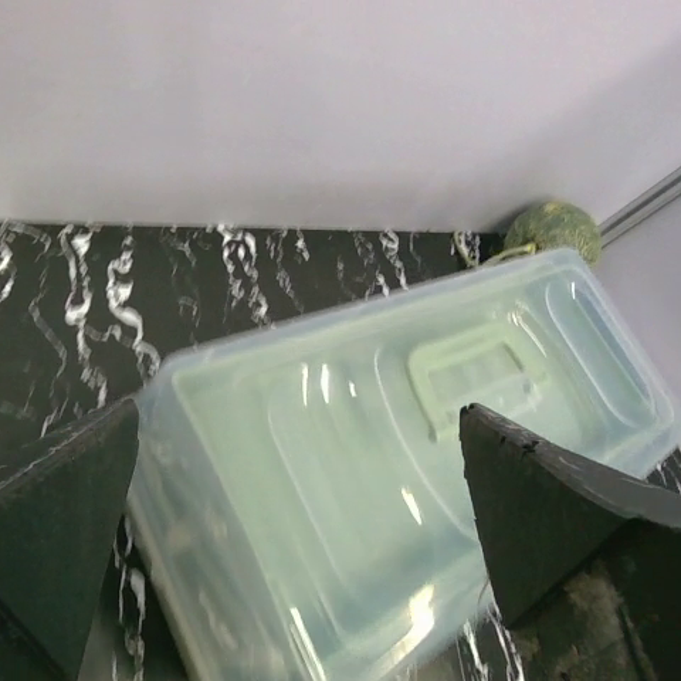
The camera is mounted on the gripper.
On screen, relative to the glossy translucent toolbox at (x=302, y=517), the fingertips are higher.
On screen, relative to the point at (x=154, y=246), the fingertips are lower.
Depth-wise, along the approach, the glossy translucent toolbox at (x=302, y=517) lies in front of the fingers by 3.8cm.
